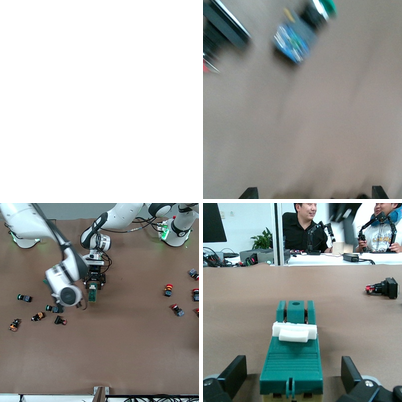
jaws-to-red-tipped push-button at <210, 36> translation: left by 10.1 cm, up by 13.5 cm, forward by 3.4 cm
